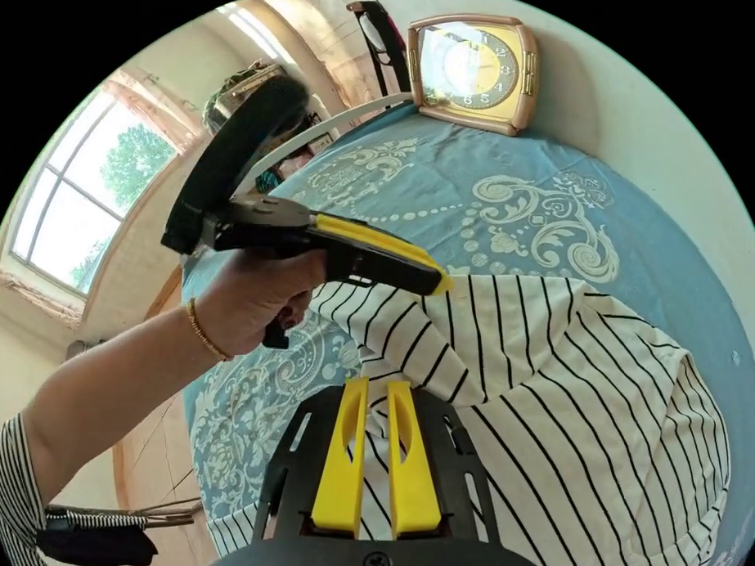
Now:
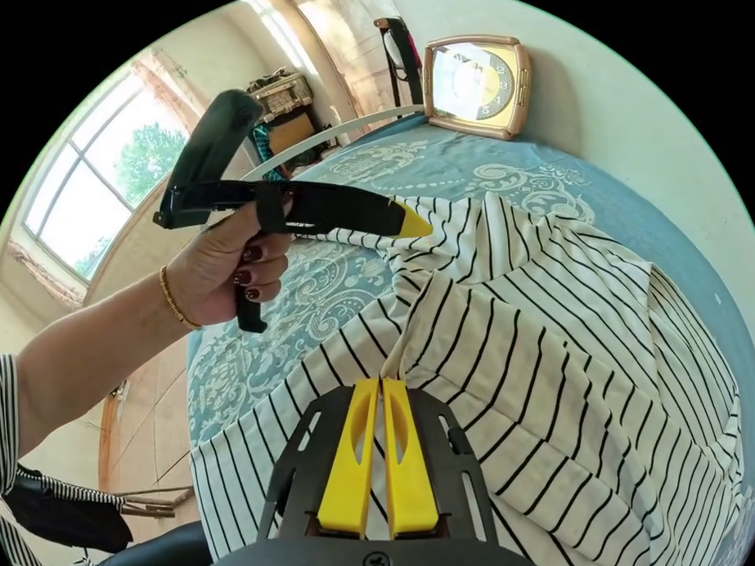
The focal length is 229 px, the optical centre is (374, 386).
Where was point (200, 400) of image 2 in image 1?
[206, 476]
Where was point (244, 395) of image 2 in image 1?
[244, 484]
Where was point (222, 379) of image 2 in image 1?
[221, 461]
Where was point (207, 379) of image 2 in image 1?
[208, 455]
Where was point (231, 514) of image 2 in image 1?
out of view
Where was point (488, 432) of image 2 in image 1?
hidden
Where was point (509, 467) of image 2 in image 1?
out of view
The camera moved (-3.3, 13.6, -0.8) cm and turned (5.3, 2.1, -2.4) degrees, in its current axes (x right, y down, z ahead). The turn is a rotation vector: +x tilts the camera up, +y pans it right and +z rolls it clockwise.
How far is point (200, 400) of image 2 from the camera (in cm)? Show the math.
Same point in image 1: (206, 476)
Lens distortion: too large to triangulate
Depth ~ 27.6 cm
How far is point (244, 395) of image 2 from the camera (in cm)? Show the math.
Same point in image 1: (244, 484)
Lens distortion: too large to triangulate
Depth ~ 25.2 cm
